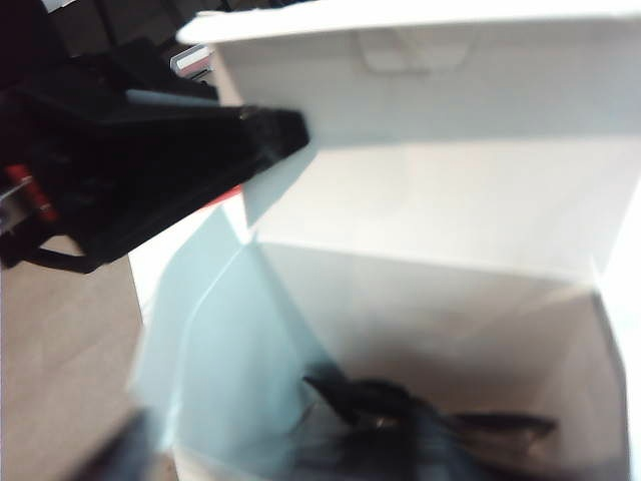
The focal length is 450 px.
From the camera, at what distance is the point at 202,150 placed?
144 mm

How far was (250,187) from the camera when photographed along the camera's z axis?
0.164m

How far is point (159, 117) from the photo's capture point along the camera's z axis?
0.444 ft

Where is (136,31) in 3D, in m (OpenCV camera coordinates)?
(-0.938, -1.026, 2.265)

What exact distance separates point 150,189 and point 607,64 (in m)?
0.133

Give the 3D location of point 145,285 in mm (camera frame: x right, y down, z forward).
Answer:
(-188, 48, 475)

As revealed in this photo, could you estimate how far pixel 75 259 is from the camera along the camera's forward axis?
0.150 m

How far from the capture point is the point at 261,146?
0.135m

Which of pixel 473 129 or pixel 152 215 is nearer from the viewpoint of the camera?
pixel 473 129

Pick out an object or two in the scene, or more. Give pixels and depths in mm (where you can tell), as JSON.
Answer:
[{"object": "black mask", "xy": [411, 411]}, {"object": "box", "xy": [421, 200], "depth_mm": 144}]

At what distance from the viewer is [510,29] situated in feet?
0.338

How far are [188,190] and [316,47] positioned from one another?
6.1cm

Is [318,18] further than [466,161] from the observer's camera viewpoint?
No

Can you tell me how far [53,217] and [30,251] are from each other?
0.044ft

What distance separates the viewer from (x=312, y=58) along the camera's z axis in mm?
119

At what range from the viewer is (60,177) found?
5.72 inches

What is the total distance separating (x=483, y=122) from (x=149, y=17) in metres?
2.550

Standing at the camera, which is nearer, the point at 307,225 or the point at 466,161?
the point at 466,161
